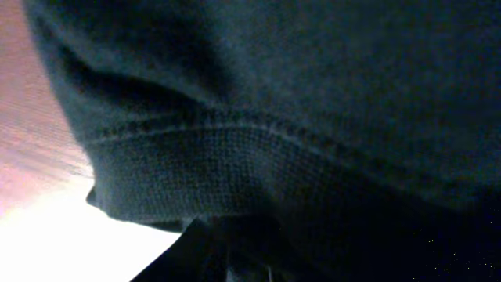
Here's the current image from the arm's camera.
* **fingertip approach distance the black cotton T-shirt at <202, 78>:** 1 inch.
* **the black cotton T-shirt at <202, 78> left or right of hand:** Left.
